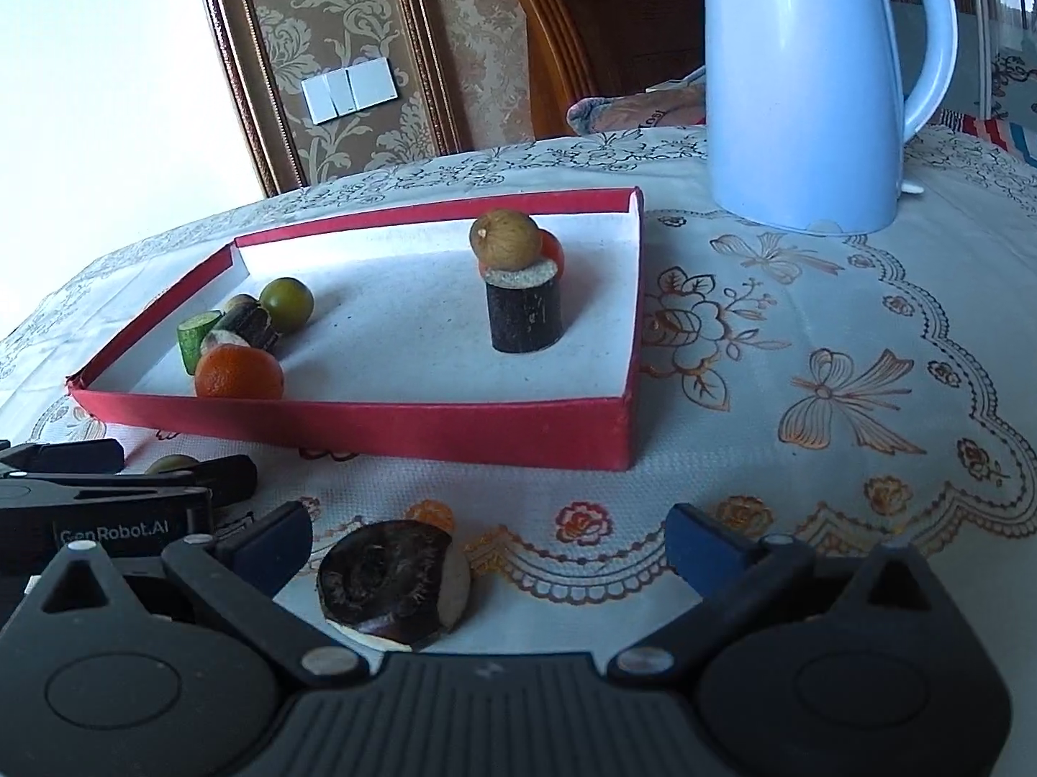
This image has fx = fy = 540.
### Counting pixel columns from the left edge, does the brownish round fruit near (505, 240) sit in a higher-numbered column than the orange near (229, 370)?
yes

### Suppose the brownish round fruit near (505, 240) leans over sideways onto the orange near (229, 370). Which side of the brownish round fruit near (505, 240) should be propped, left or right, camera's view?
left

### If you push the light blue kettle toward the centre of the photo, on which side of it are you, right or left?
right

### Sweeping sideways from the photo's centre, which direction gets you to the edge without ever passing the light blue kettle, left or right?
left

